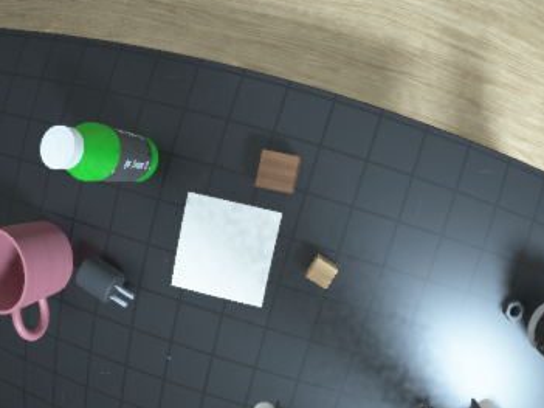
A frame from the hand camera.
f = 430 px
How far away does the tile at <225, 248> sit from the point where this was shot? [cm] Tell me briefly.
41.2 centimetres, roughly.
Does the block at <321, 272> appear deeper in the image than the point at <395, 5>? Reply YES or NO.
NO
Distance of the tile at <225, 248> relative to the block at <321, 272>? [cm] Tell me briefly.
It comes to 9.6 centimetres.
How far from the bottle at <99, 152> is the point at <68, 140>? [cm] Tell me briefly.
Best guess: 3.3 centimetres.
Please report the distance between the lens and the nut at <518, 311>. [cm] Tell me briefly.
About 37.9 centimetres from the camera.
